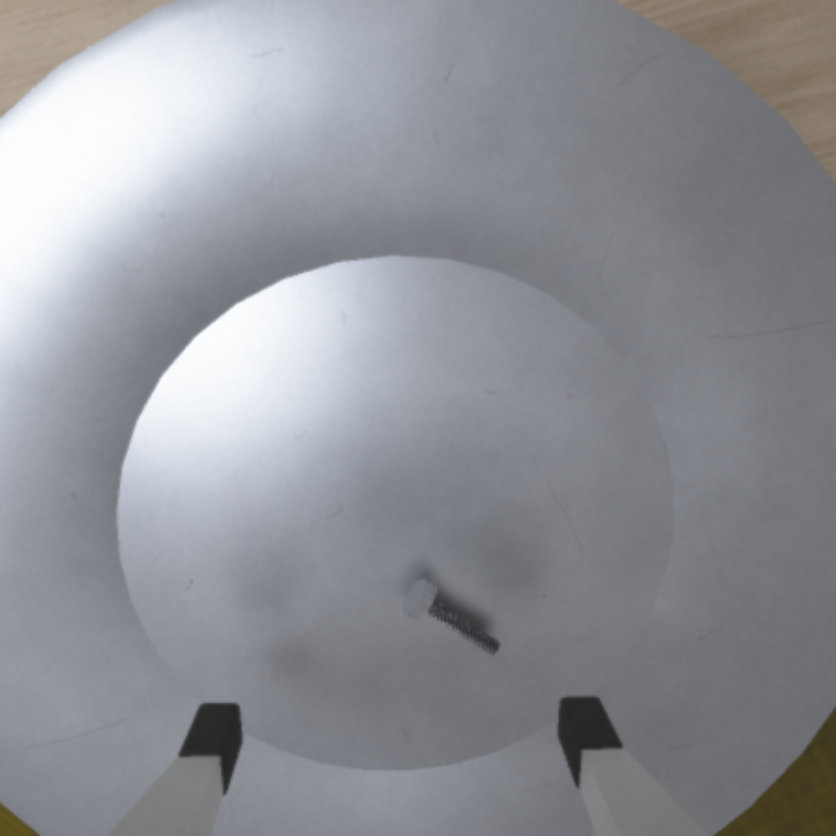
What's the z-distance of pixel (733, 808) from the camera (mm)? Reply in plain English. -> In this image, the depth of pixel (733, 808) is roughly 174 millimeters.
does the gripper need to shift right to line up with pixel (728, 632) -> yes
to reach the bolt the gripper should move how much each direction in its frame
Measure in mm. Reply in plain English. -> The hand-frame displacement from the fingertips to the bolt is 7 millimeters right, 17 millimeters up and 20 millimeters forward.
What's the hand-relative offset to the plate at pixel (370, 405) (mm)? Reply in plain English. -> Getting the fingertips onto the plate requires moving 7 millimeters left, 63 millimeters up and 28 millimeters forward.
In the camera's picture, would you move the gripper up or down to point at pixel (733, 808)? Reply in plain English. -> In image space, the end effector points at pixel (733, 808) after moving down.
Tell me the along-axis distance from the gripper's tips to pixel (728, 632). Measure in mm. Reply in plain English. -> The fingertips would draw even with pixel (728, 632) after a forward move of 26 millimeters.
which way to nudge the arm for pixel (733, 808), left or right
Reply in plain English. -> The side of the gripper that pixel (733, 808) is on is the right.
